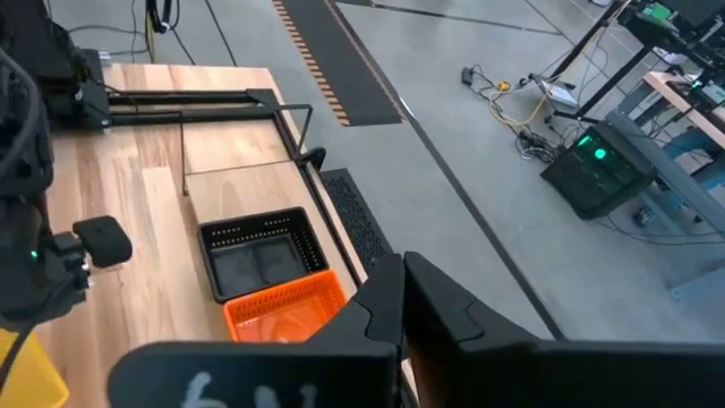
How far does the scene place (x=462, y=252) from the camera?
1.966 m

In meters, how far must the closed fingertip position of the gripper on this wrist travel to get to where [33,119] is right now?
0.310

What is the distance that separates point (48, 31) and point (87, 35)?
5.804 ft

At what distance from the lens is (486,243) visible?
81.57 inches

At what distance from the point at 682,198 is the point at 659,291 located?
0.624m

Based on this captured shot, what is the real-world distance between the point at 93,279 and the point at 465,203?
196.3 cm

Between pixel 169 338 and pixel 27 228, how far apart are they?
0.942 ft

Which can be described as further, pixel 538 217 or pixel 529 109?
pixel 529 109

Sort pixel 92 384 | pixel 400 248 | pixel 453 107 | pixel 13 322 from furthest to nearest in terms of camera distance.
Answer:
pixel 453 107
pixel 400 248
pixel 92 384
pixel 13 322

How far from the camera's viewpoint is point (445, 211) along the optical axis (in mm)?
2105

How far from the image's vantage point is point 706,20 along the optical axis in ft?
7.661

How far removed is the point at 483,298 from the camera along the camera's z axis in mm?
1829

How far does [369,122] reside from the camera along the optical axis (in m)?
2.334

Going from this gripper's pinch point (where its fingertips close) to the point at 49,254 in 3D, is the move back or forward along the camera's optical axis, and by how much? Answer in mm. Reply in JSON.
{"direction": "forward", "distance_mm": 207}

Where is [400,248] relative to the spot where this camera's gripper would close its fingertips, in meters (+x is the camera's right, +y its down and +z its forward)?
(0.152, 0.197, 1.714)

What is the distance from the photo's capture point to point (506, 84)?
337.7 cm

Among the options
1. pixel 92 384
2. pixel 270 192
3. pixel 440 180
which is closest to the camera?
pixel 92 384

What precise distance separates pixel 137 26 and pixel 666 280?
144.90 inches

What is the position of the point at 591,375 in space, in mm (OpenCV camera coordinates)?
(21, 16, 34)

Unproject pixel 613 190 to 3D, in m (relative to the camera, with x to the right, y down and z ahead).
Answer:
(1.625, -0.098, 2.385)

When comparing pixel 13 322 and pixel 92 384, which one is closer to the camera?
pixel 13 322

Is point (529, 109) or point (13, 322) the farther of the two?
point (529, 109)

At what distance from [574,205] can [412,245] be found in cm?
144.5

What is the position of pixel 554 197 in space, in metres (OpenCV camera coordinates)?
(1.331, -0.057, 2.582)

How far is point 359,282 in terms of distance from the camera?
2.052 ft

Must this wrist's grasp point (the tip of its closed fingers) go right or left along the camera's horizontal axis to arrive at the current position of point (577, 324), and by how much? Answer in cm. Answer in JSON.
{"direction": "right", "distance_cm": 112.3}

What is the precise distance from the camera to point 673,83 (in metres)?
2.232
